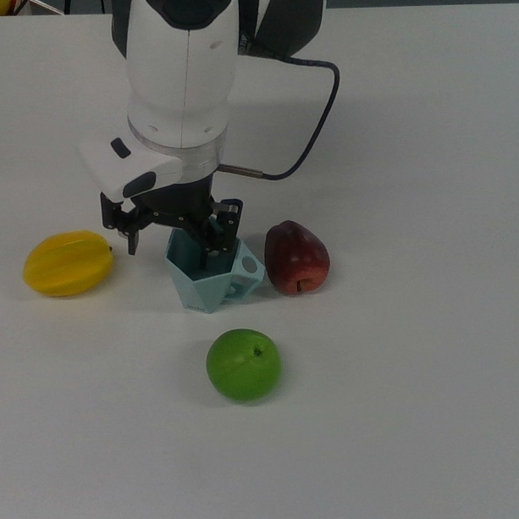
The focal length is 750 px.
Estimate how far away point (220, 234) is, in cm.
79.8
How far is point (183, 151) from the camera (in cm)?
63.3
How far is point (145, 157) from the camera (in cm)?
63.7
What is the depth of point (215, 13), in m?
0.539
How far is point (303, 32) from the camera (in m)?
0.646
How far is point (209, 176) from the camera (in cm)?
70.1
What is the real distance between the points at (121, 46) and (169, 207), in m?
0.152
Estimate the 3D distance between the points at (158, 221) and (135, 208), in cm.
3.7
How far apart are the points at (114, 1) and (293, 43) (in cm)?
15.4
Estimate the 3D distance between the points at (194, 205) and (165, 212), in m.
0.028
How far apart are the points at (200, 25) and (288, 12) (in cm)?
12.0
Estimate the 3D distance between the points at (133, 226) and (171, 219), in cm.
4.6
